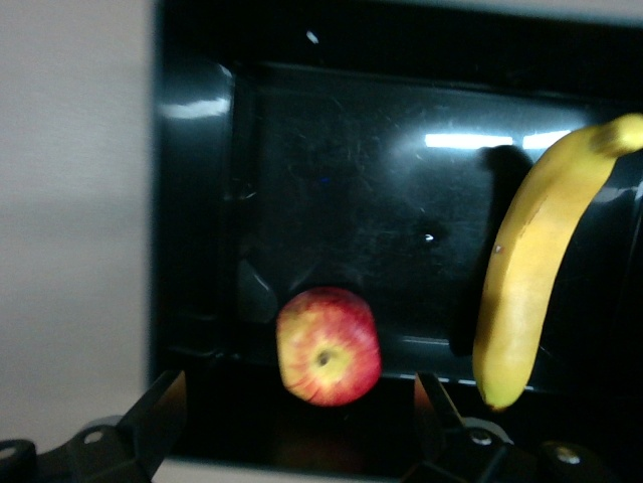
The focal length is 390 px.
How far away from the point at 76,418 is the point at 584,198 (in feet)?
1.32

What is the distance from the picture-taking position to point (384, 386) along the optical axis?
11.55 inches

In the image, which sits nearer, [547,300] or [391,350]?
[547,300]

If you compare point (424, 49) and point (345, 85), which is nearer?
point (424, 49)

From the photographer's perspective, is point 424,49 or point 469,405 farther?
point 469,405

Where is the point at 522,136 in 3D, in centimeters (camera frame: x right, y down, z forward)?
(13.8, -7.6, 26.9)

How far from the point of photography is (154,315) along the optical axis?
203 mm

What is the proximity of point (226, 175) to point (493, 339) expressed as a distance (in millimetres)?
212

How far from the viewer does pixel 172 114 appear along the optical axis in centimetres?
19.3

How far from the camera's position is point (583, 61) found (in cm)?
20.9

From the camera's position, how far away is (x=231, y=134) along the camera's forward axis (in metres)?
0.27

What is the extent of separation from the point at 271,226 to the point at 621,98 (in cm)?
25.4

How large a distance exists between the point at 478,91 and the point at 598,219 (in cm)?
12.8

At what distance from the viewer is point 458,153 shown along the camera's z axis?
0.27 meters

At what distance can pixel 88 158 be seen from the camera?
277 mm

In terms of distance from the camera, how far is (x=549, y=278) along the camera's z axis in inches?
9.78

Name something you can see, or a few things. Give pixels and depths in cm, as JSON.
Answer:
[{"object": "apple", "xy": [328, 345], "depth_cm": 22.5}, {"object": "box floor", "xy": [332, 192], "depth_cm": 27.7}, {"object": "banana", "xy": [532, 273], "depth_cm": 24.7}]

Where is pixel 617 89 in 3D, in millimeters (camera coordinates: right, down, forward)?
(184, -99, 243)
